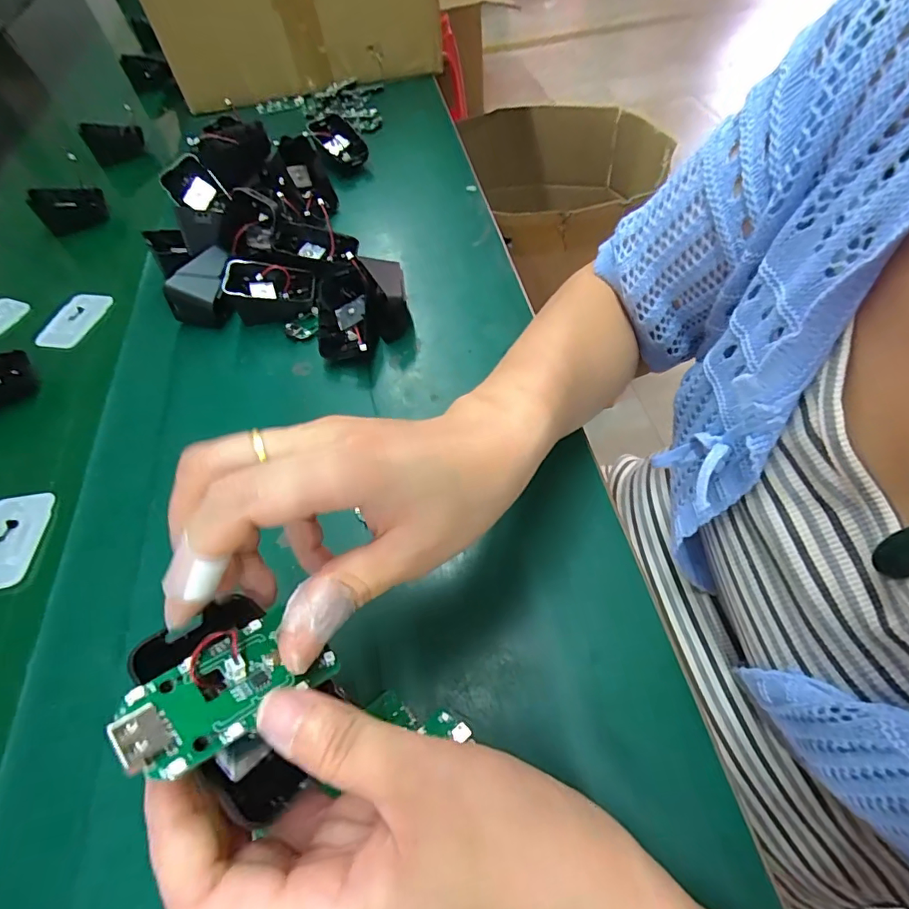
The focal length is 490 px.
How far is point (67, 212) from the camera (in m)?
0.523
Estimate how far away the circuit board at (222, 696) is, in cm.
15.1
